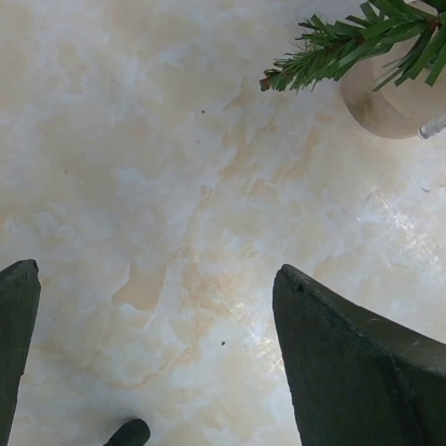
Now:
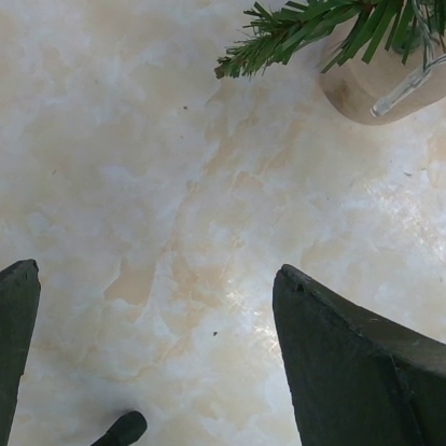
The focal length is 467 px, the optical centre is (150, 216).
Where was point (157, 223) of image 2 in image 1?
[169, 228]
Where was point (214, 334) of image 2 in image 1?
[222, 344]
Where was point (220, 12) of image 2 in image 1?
[243, 15]
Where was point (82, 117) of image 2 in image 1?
[97, 116]
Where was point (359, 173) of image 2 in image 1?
[376, 187]
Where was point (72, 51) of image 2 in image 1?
[89, 47]
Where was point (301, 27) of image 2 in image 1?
[360, 43]
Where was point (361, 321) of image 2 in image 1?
on the gripper
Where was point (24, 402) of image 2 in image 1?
[24, 405]
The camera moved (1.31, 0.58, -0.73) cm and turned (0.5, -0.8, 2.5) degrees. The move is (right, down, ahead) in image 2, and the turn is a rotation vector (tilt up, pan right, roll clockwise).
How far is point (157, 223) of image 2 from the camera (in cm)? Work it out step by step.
Match in image 1: (169, 228)
Lens distortion: small
With the camera's turn undone = (169, 228) rotated by (-0.5, 0.8, -2.5) degrees = (176, 231)
Shift in x = 176 − 157 = 19 px
Pixels from centre = 176 − 150 = 26 px
Depth = (focal length × move right − pixels from centre × move ahead) ÷ shift = (467 × 1.31 − 26 × (-0.73)) ÷ 19 = (611.77 − (-18.98)) ÷ 19 = 630.75 ÷ 19 = 33.2 cm
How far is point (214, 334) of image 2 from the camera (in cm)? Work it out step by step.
Match in image 1: (222, 344)
Lens distortion: small
With the camera's turn undone = (222, 344) rotated by (-0.5, 0.8, -2.5) degrees = (235, 345)
Shift in x = 235 − 214 = 21 px
Pixels from centre = 235 − 150 = 85 px
Depth = (focal length × move right − pixels from centre × move ahead) ÷ shift = (467 × 1.31 − 85 × (-0.73)) ÷ 21 = (611.77 − (-62.05)) ÷ 21 = 673.82 ÷ 21 = 32.1 cm
